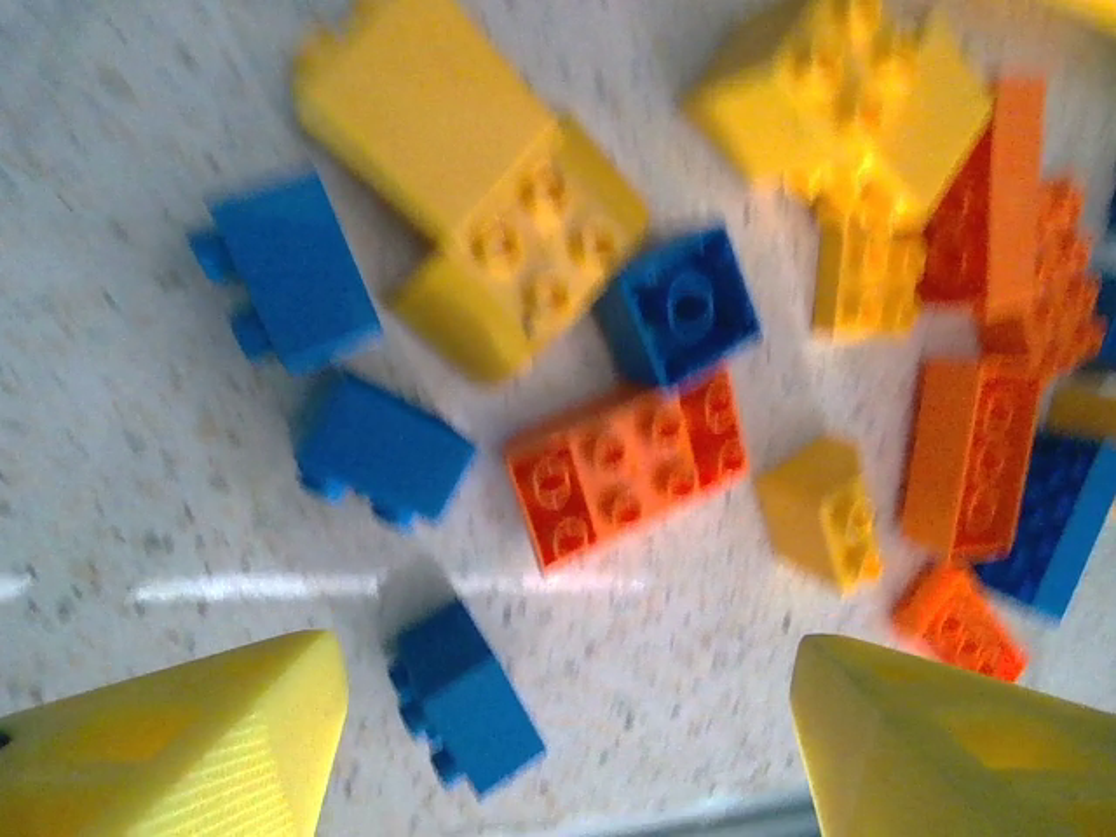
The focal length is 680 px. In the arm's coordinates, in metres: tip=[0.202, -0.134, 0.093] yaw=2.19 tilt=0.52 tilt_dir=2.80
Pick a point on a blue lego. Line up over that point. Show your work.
Blue lego: at (276, 239)
Going straight down, the gripper lands at: (425, 498)
Gap right in the picture ≈ -0.031 m
Gap up in the picture ≈ 0.059 m
Picture right, in the arm's axes = (cos(yaw), sin(yaw)) = (cos(2.19), sin(2.19)) = (-0.580, 0.814)
Picture up, in the arm's axes = (-sin(yaw), cos(yaw)) = (-0.814, -0.580)
Move = gap right × picture right + gap up × picture up = -0.031 × (-0.580, 0.814) + 0.059 × (-0.814, -0.580) = (-0.030, -0.059) m
Goal = tip + move = (0.202, -0.134) + (-0.030, -0.059) = (0.172, -0.193) m
Distance to move = √((-0.030)² + (-0.059)²) = 0.066 m
Already lined up (within 0.02 m)? 0.066 ≥ 0.02, so no
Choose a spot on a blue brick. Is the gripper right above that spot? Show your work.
Blue brick: at (367, 443)
Going straight down, the gripper lands at: (425, 498)
Gap right in the picture ≈ -0.017 m
Gap up in the picture ≈ 0.022 m
Picture right, in the arm's axes = (cos(yaw), sin(yaw)) = (cos(2.19), sin(2.19)) = (-0.580, 0.814)
Picture up, in the arm's axes = (-sin(yaw), cos(yaw)) = (-0.814, -0.580)
Move = gap right × picture right + gap up × picture up = -0.017 × (-0.580, 0.814) + 0.022 × (-0.814, -0.580) = (-0.008, -0.027) m
Goal = tip + move = (0.202, -0.134) + (-0.008, -0.027) = (0.194, -0.161) m
Distance to move = √((-0.008)² + (-0.027)²) = 0.028 m
Lined up (within 0.02 m)? 0.028 ≥ 0.02, so no
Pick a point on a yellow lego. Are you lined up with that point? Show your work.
Yellow lego: at (815, 504)
Going straight down, the gripper lands at: (425, 498)
Gap right in the picture ≈ 0.099 m
Gap up in the picture ≈ -0.007 m
Picture right, in the arm's axes = (cos(yaw), sin(yaw)) = (cos(2.19), sin(2.19)) = (-0.580, 0.814)
Picture up, in the arm's axes = (-sin(yaw), cos(yaw)) = (-0.814, -0.580)
Move = gap right × picture right + gap up × picture up = 0.099 × (-0.580, 0.814) + (-0.007) × (-0.814, -0.580) = (-0.052, 0.085) m
Goal = tip + move = (0.202, -0.134) + (-0.052, 0.085) = (0.150, -0.049) m
Distance to move = √((-0.052)² + 0.085²) = 0.100 m
Lined up (within 0.02 m)? 0.100 ≥ 0.02, so no
